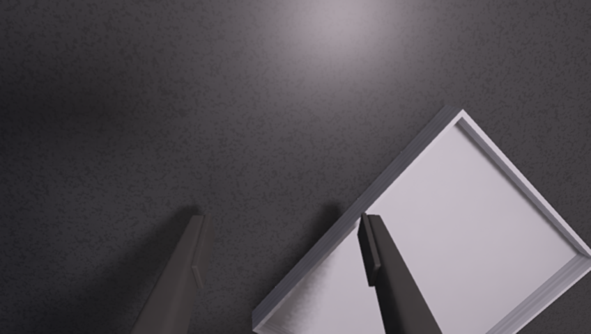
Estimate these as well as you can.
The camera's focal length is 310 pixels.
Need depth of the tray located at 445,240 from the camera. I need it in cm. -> 20.3 cm
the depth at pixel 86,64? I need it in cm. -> 14.0 cm
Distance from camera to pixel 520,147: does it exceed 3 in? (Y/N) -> Y
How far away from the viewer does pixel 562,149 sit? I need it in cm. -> 19.5 cm
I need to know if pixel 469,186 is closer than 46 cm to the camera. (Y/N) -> Y
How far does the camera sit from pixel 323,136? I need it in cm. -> 16.9 cm
